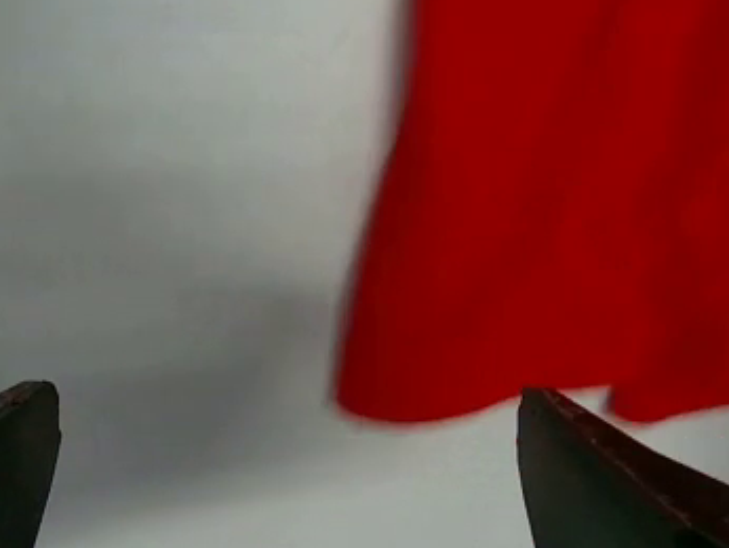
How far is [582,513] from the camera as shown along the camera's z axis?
4.46 inches

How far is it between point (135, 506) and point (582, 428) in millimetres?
144

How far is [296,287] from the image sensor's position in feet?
0.684

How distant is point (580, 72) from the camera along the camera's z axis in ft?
0.690

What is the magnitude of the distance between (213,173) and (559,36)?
3.51 inches

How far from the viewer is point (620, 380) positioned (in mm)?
267

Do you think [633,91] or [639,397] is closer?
[633,91]

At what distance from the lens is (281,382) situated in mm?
220

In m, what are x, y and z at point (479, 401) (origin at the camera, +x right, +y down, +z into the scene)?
(0.034, 0.038, 0.247)

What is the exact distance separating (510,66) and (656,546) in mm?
137

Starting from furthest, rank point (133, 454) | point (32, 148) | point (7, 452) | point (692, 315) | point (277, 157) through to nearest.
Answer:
1. point (692, 315)
2. point (133, 454)
3. point (277, 157)
4. point (32, 148)
5. point (7, 452)

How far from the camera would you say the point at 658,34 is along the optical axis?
214 millimetres

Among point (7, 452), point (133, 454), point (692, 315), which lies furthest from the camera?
point (692, 315)

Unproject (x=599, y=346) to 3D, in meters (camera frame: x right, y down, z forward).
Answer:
(0.071, 0.022, 0.256)

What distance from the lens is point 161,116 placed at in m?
0.176

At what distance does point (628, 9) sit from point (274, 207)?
0.099m

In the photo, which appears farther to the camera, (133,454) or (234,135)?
(133,454)

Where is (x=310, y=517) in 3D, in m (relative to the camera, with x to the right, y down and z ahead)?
(-0.016, 0.074, 0.248)

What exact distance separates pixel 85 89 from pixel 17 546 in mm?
90

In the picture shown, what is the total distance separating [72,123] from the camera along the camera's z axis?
16.9 cm

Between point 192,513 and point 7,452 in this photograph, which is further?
point 192,513

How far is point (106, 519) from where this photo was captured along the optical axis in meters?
0.219
